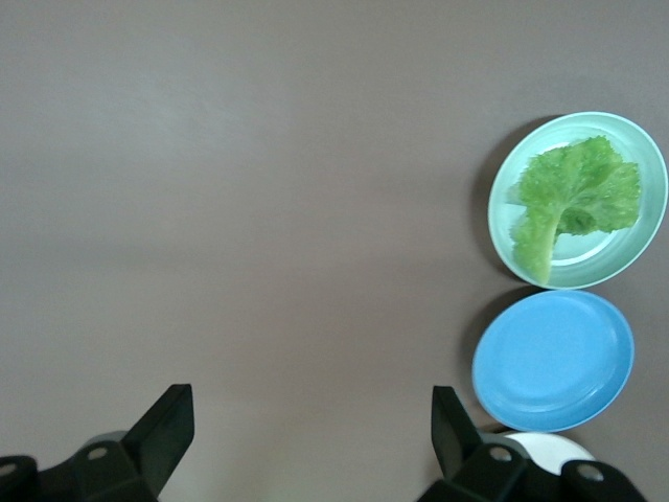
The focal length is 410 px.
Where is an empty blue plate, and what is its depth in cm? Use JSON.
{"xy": [553, 361], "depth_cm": 51.9}
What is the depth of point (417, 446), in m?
0.560
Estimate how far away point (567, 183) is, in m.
0.451
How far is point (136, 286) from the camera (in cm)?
49.9
